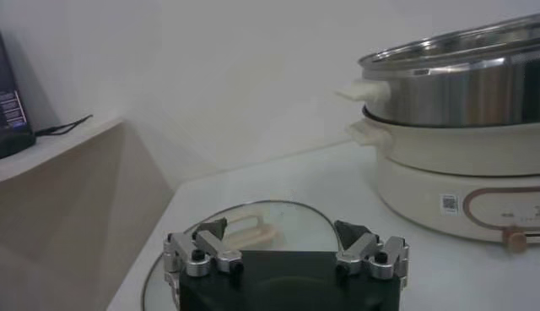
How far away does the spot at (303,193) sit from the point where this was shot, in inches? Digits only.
20.9
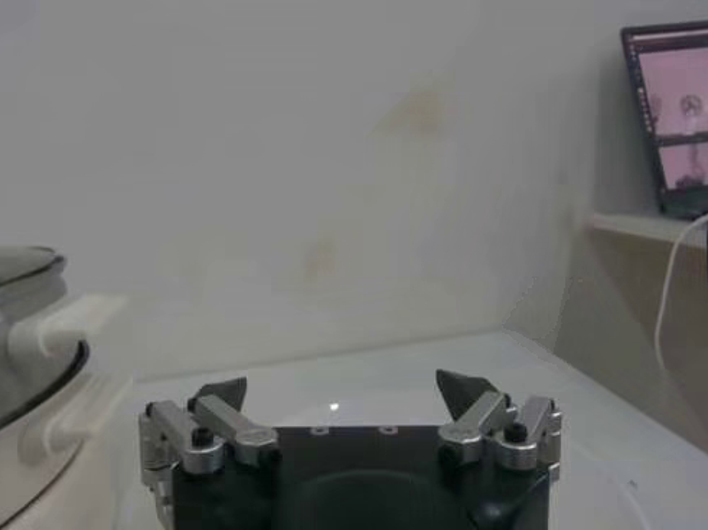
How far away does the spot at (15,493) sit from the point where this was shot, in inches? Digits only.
9.9
